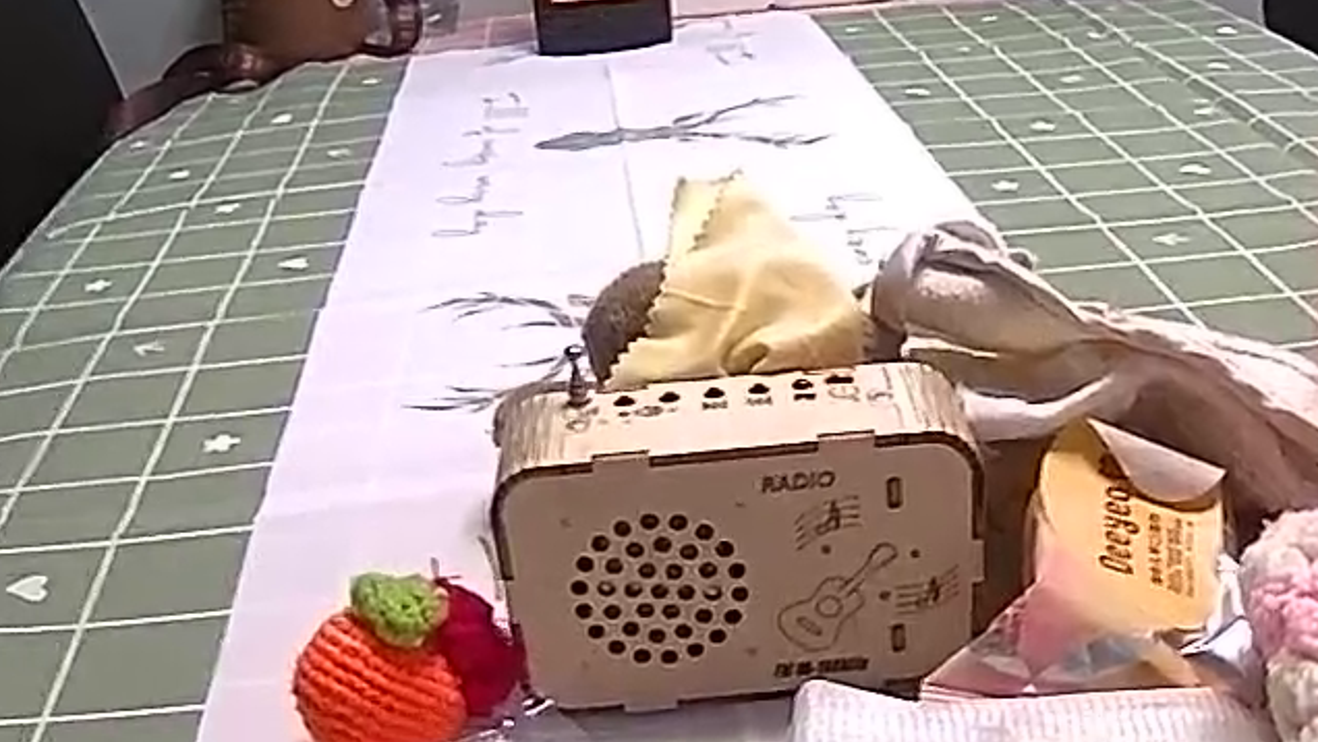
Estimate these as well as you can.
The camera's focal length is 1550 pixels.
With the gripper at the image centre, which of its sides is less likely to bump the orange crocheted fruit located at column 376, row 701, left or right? right
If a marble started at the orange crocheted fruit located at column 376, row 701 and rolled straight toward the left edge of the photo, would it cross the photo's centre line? no
